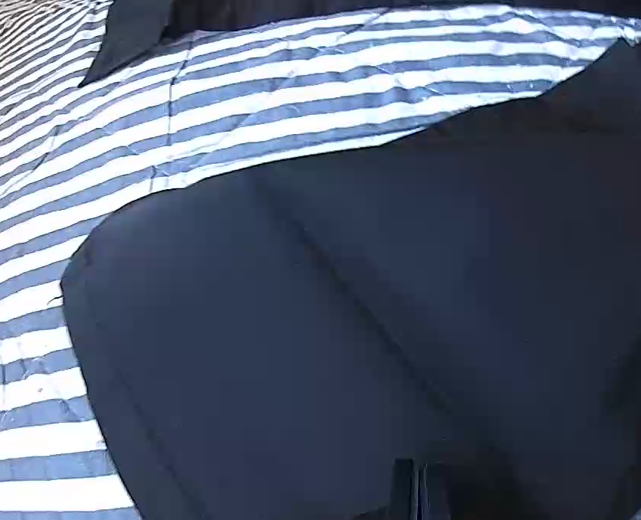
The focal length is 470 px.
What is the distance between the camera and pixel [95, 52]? 30.8cm.
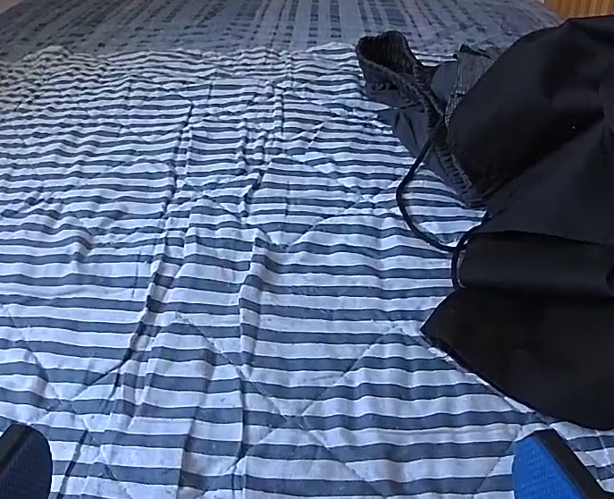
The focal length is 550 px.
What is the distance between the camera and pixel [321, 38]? 88.5cm.
